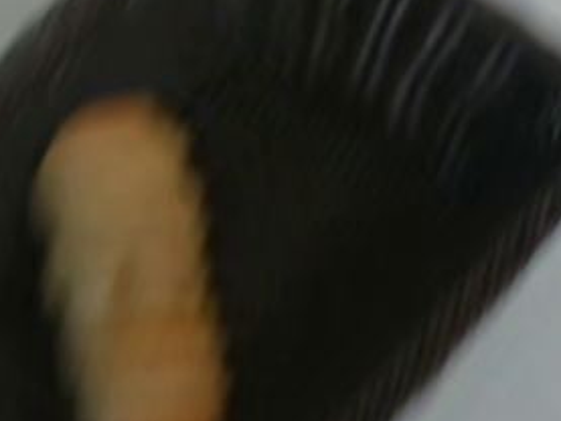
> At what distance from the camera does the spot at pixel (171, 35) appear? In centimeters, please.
approximately 52.4 centimeters
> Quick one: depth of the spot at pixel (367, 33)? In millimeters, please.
approximately 506 millimeters
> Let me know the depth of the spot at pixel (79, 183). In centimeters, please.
approximately 47.6 centimeters
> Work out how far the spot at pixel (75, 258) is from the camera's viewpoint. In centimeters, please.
approximately 47.4 centimeters
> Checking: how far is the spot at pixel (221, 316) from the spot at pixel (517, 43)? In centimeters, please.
approximately 15.8 centimeters
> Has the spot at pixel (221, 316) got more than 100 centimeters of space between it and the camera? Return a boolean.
false
